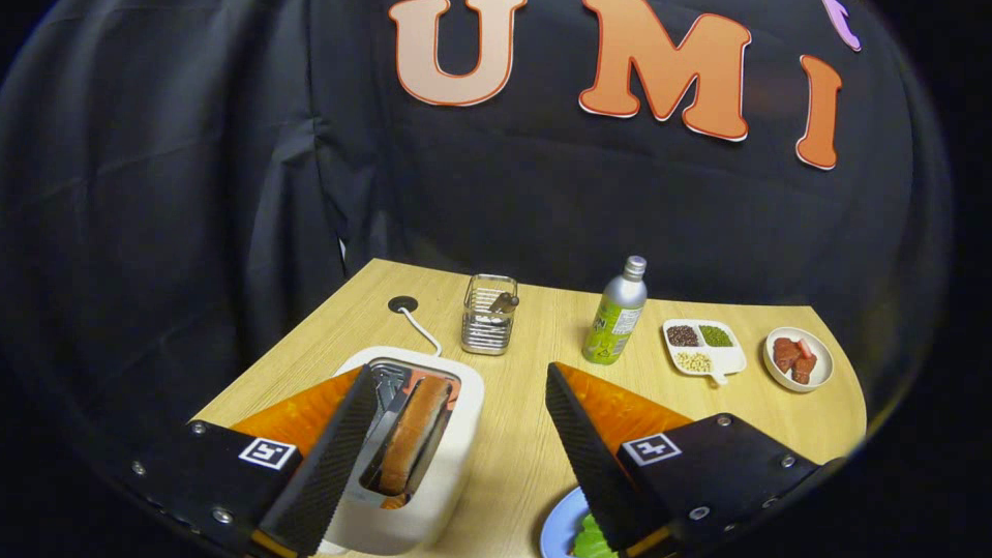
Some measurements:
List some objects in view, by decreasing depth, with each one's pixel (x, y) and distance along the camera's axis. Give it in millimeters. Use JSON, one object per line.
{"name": "metal wire basket", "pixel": [490, 300], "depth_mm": 482}
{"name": "white divided plate", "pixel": [725, 360], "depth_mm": 389}
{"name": "green silver bottle", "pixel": [624, 299], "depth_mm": 386}

